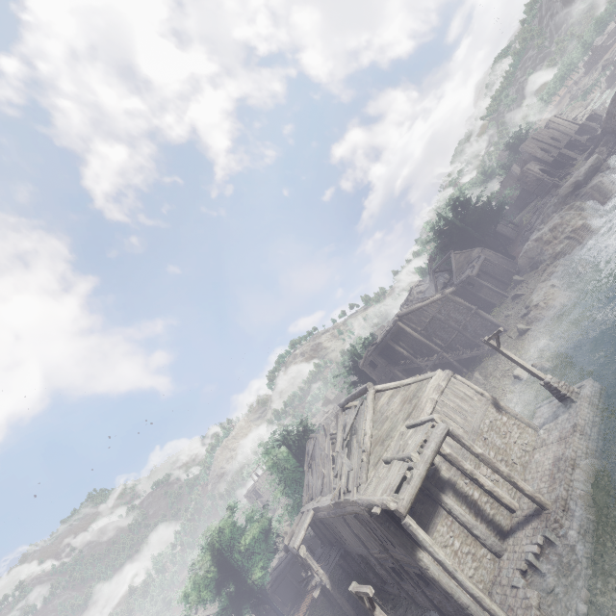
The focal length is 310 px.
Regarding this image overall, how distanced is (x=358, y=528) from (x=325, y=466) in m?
5.91

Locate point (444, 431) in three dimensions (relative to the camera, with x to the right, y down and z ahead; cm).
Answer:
(619, 563, 1401)

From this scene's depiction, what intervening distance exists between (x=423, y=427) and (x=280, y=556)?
35.4 m

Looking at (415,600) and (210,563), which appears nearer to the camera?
(415,600)

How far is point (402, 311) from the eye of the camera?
3619cm

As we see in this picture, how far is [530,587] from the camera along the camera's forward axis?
11562 millimetres

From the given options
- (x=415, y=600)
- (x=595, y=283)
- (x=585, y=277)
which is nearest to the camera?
(x=415, y=600)

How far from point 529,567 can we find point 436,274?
64.6 meters

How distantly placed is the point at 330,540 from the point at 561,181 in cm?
6370

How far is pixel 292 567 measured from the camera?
3409cm

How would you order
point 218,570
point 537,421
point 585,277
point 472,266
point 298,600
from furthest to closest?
point 472,266 > point 298,600 > point 218,570 > point 585,277 > point 537,421

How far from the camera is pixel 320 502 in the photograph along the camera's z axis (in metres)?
20.0

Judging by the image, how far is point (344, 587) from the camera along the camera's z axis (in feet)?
76.6

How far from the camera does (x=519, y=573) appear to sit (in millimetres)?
11727

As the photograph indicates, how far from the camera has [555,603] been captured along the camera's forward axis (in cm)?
1089

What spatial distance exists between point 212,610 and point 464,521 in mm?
43029

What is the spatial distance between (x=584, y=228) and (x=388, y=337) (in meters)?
23.2

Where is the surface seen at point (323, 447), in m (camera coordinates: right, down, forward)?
(1.18, 10.29, 22.80)

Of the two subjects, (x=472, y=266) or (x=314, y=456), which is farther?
(x=472, y=266)

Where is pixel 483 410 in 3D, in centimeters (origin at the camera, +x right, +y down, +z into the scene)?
(996, 581, 1747)

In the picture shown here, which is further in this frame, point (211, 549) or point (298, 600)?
point (298, 600)

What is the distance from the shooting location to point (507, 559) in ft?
41.6

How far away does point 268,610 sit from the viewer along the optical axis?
121ft
